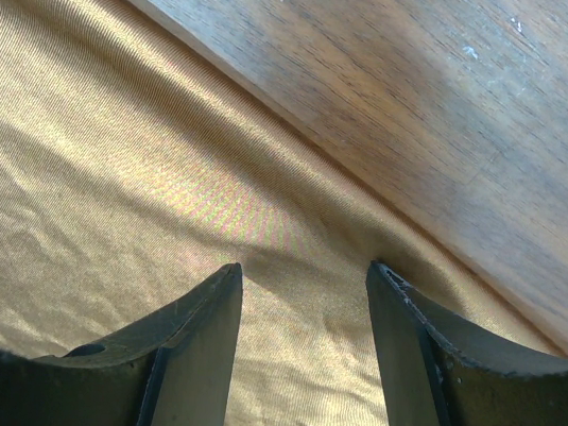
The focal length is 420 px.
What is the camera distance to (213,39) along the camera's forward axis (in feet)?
0.406

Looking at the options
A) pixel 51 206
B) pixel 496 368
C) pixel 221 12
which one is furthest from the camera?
pixel 51 206

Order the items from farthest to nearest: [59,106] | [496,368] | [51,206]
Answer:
[51,206], [59,106], [496,368]

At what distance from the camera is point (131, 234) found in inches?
6.34

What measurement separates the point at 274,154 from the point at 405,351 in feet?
0.238

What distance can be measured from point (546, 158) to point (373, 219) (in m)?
0.056

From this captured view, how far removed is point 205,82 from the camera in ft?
0.423

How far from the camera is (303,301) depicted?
16.2cm

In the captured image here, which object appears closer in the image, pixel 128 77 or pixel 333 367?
pixel 128 77

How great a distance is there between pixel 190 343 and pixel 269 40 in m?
0.085

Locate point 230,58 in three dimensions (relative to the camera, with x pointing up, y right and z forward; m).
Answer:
(0.046, -0.016, 0.125)

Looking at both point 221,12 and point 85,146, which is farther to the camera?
point 85,146

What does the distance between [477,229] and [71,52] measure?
14.1 cm

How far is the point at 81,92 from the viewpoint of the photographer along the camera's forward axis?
0.450ft

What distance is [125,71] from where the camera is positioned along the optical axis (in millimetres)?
131

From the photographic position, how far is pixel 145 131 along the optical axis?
139 millimetres

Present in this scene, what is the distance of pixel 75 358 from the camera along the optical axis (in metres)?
0.066

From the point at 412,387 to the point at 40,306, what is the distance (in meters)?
0.168

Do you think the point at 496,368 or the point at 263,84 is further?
the point at 263,84

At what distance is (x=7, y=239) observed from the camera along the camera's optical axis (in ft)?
0.566

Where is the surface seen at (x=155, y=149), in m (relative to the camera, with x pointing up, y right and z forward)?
(0.021, -0.043, 0.142)

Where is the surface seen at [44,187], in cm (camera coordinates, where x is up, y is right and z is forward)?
(0.9, -8.8, 15.8)

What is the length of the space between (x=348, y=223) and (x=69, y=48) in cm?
10.3
